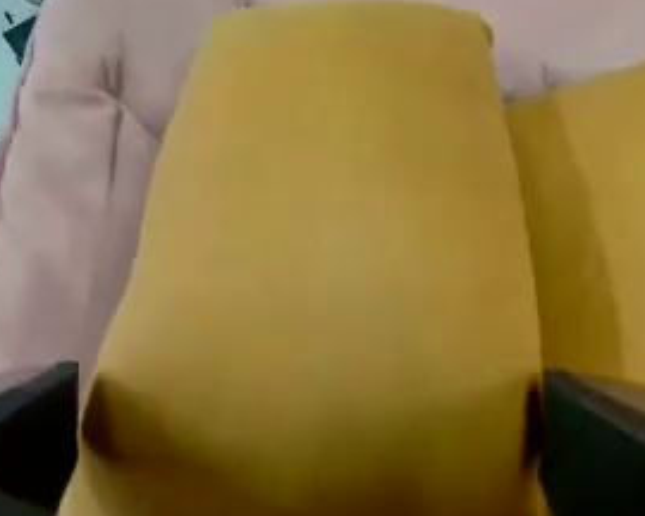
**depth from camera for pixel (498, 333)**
11.4 cm

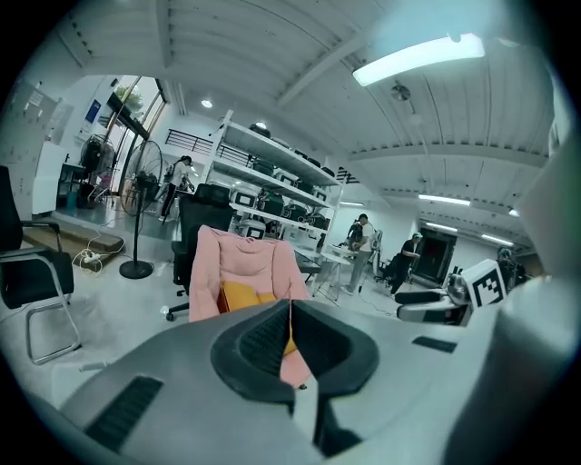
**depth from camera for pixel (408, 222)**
405.4 cm

